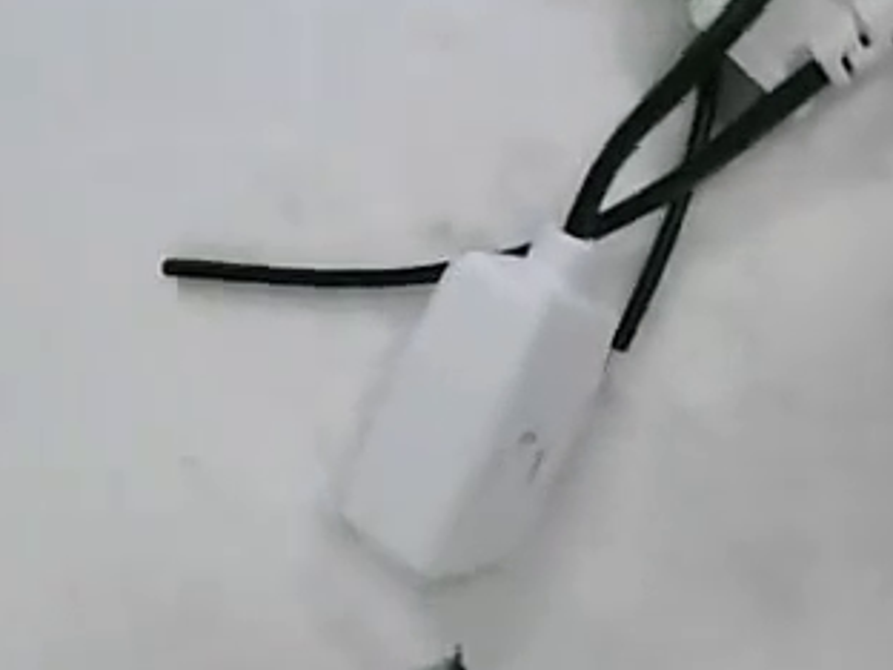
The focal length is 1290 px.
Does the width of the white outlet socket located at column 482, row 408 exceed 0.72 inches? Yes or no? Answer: yes
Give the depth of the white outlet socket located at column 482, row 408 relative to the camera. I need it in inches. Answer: 7.5
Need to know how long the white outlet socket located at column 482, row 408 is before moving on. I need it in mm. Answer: 56
